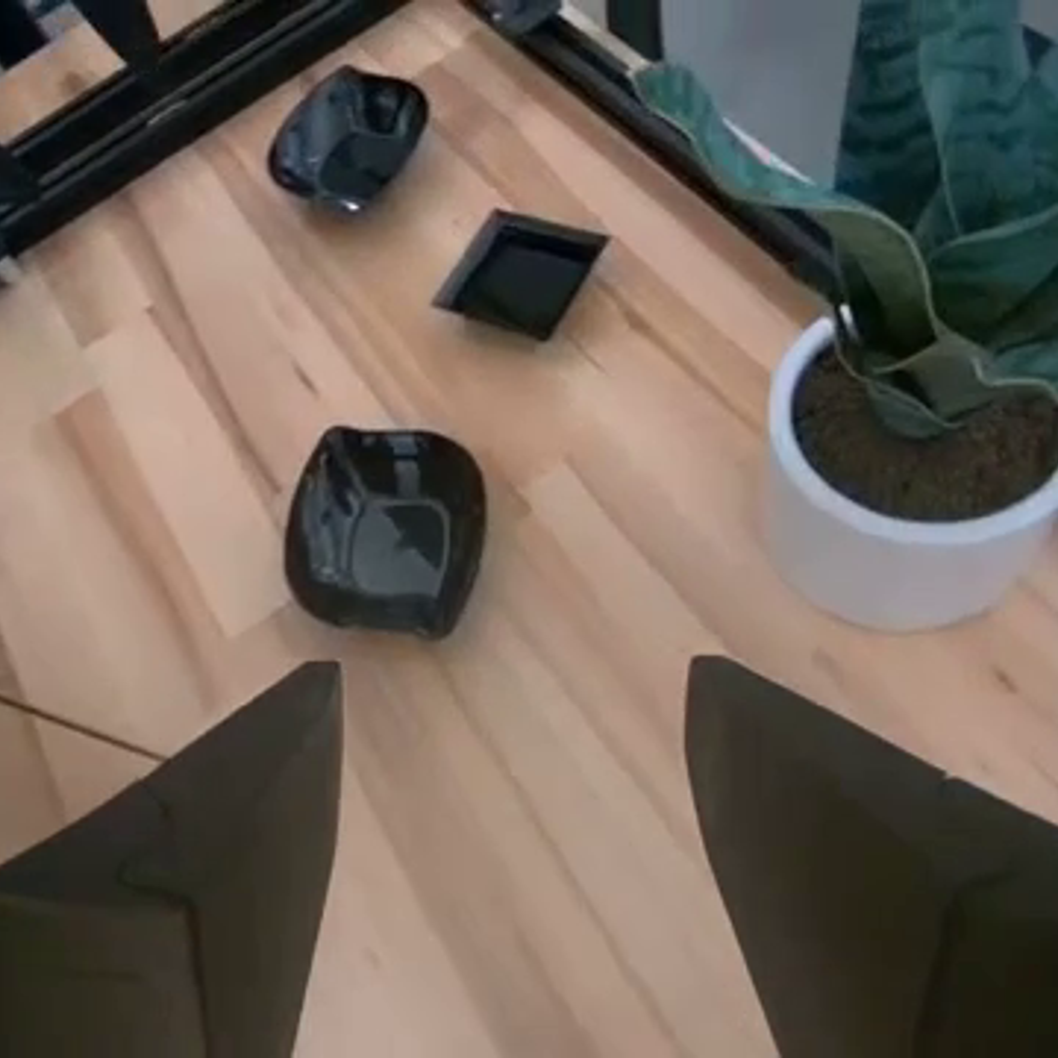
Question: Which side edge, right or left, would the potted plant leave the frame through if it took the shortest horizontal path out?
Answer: right

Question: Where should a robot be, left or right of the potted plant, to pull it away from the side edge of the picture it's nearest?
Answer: left

